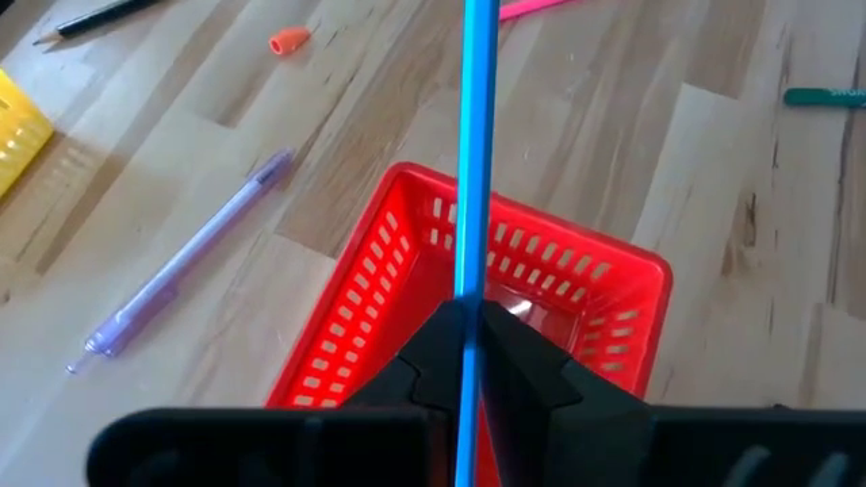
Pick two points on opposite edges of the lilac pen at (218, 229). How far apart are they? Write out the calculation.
True span ≈ 13.3 cm
Opposite edges: (94, 354), (292, 156)
Span in pixels = sqrt((292 - 94)^2 + (354 - 156)^2) = 280 px
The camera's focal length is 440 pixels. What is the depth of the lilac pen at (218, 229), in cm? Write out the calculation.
Depth = focal length * true span / span in pixels = 440 * 13.3 / 280 = 20.9 cm
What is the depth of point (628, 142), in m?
0.236
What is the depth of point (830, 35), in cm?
25.5
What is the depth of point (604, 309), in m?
0.185
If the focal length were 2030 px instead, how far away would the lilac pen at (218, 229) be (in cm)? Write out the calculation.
Depth = focal length * true span / span in pixels = 2030 * 13.3 / 280 = 96.4 cm
